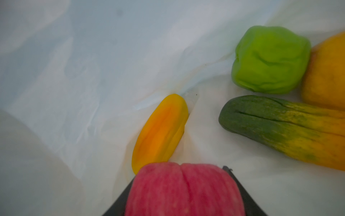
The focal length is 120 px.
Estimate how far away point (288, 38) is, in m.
0.121
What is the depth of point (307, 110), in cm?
11.4
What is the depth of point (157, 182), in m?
0.066
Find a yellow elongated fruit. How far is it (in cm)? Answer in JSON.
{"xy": [162, 131], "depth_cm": 17.3}
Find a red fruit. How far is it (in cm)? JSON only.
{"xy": [185, 191], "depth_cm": 6.2}
